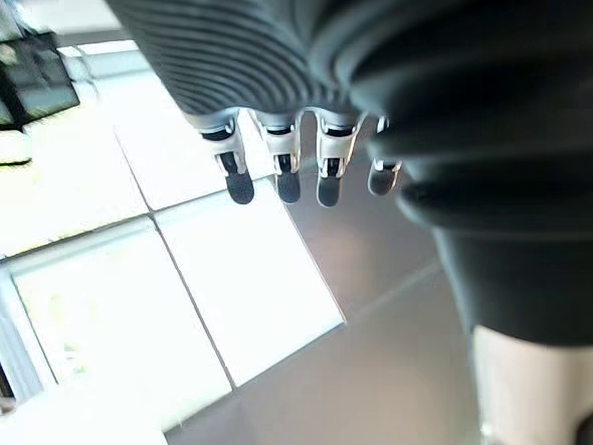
Pixel (289,116) — depth? Tell me briefly.
Depth: 121 millimetres.
Distance from pixel (289,116) to pixel (569,15)? Tell me briefly.
roughly 89 millimetres
What distance separates pixel (569,15) from the camera? Tell me briefly.
About 43 millimetres.
